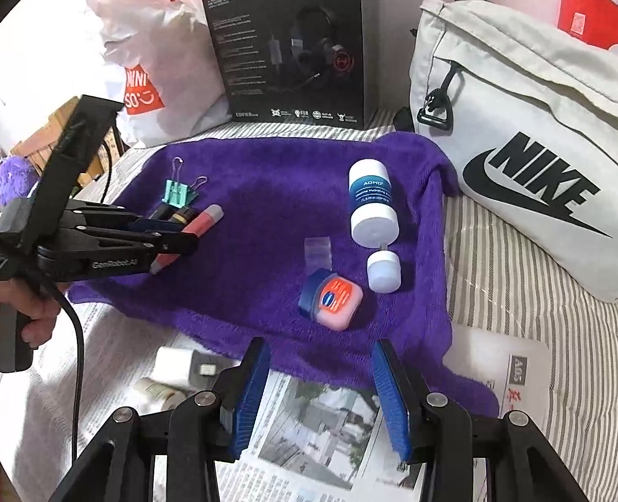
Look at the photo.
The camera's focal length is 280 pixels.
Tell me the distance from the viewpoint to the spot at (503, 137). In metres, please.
0.176 metres.

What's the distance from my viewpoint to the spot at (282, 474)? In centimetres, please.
12.9 centimetres.

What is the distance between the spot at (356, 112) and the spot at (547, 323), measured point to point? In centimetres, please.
31.9 centimetres.

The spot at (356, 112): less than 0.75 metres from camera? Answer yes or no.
Yes.

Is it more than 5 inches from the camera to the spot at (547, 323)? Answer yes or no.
Yes.

